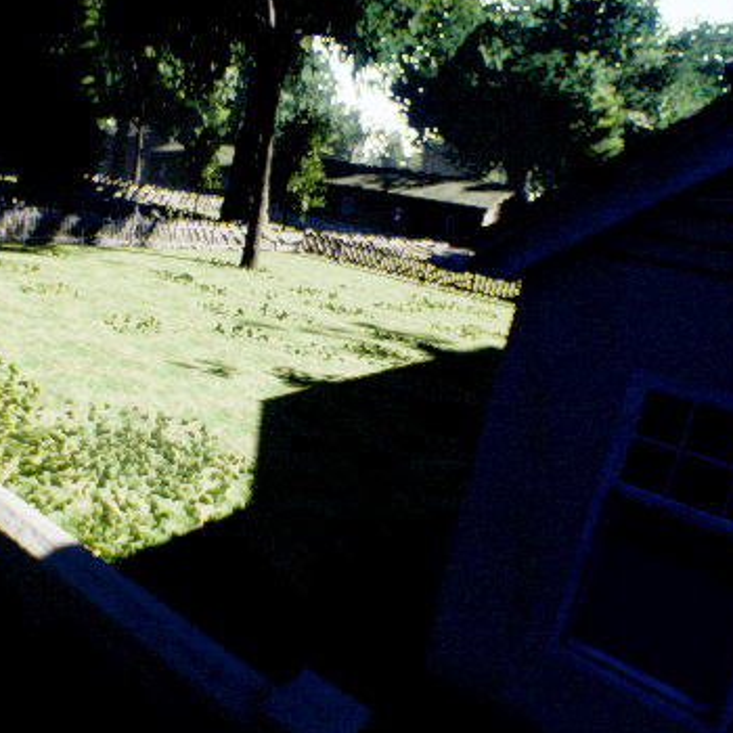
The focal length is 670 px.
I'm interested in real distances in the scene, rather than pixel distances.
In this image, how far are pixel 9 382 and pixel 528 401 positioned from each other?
7801 mm

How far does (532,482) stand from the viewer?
16.1 ft

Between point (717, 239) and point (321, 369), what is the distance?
1035cm

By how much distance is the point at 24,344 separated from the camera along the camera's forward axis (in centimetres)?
1135

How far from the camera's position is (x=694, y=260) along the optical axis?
4308 millimetres

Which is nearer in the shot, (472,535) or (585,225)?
(585,225)

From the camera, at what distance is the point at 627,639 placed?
697 cm

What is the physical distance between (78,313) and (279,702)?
41.8 ft

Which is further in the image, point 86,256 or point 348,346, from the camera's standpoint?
point 86,256

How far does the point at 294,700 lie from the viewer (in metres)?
3.57

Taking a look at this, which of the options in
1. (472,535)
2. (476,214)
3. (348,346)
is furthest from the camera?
(476,214)

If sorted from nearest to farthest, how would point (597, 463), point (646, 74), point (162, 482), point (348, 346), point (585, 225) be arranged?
1. point (585, 225)
2. point (597, 463)
3. point (162, 482)
4. point (348, 346)
5. point (646, 74)

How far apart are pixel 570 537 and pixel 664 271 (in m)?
1.84

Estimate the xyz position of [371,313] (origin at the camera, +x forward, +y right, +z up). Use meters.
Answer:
(22.41, 0.00, 1.80)

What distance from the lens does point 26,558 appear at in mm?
4617

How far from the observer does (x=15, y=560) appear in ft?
15.4

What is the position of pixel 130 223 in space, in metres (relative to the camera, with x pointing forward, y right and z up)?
(26.03, -9.74, 5.90)

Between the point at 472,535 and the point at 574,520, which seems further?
the point at 472,535

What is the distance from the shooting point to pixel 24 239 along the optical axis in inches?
865

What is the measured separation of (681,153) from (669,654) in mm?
4975

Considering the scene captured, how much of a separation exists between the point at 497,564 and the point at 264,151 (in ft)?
77.4

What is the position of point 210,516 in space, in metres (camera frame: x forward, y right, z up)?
(6.97, -1.68, -1.57)

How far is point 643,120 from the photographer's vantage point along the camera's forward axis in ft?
222
